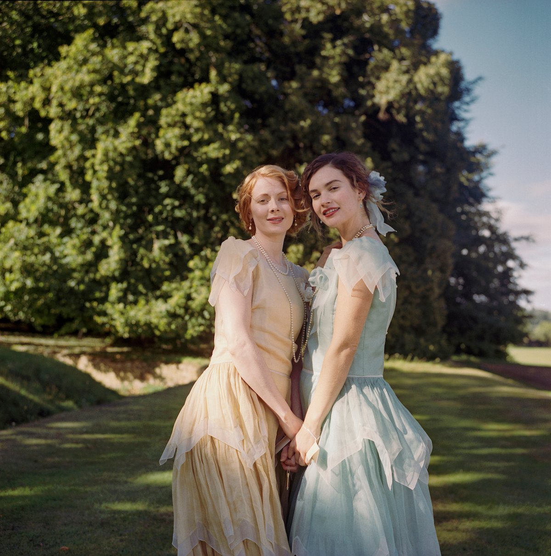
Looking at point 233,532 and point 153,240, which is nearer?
point 233,532

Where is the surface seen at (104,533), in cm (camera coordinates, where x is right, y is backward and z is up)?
(-123, -408, -183)

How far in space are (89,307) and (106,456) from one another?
6.83 metres

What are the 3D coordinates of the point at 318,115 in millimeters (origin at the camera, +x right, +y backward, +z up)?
(966, -12781, 3667)

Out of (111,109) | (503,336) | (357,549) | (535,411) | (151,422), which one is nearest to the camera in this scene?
(357,549)

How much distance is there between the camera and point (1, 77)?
45.0ft

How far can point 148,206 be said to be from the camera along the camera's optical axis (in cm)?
1262

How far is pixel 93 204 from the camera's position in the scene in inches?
474

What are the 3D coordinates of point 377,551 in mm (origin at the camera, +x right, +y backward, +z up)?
(395, -2205, -1062)

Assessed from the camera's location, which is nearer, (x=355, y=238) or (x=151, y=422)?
(x=355, y=238)

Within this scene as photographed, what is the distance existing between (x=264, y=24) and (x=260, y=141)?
3251 millimetres

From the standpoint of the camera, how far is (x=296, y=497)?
8.02ft

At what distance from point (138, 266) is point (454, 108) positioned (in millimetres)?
13069

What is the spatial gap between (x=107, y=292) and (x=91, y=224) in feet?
5.21

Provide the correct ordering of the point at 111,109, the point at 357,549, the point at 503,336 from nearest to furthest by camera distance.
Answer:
the point at 357,549
the point at 111,109
the point at 503,336

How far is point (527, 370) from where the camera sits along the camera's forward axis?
18828 mm

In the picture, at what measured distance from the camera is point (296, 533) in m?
2.33

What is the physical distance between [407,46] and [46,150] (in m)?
9.02

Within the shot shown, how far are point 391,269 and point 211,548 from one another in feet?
4.52

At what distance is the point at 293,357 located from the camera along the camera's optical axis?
8.70 feet

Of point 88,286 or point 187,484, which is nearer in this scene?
point 187,484

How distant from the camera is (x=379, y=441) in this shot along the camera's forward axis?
2311mm

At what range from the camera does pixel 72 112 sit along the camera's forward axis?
12.2 meters
